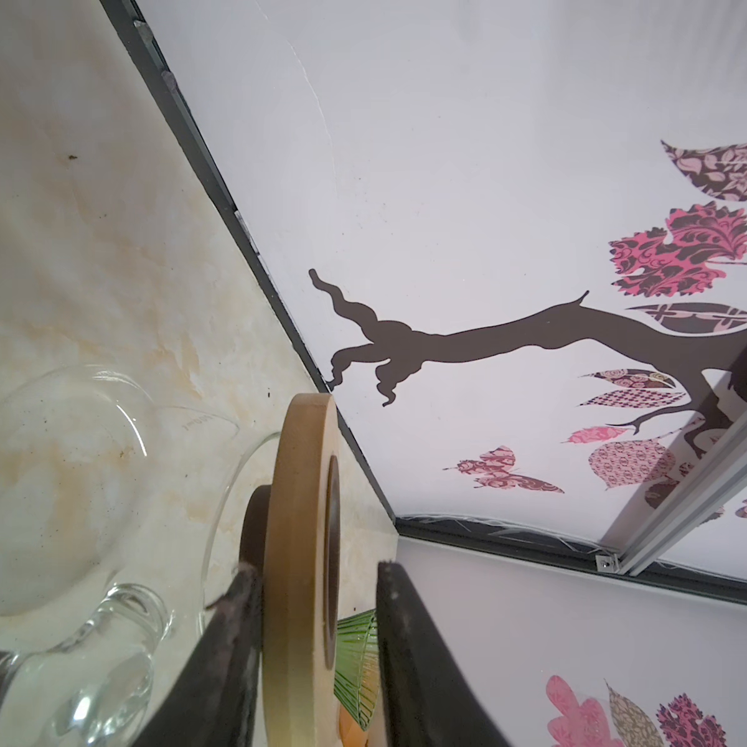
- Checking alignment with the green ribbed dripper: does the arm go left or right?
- right
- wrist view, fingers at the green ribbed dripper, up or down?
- down
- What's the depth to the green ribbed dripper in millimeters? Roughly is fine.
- 381 mm
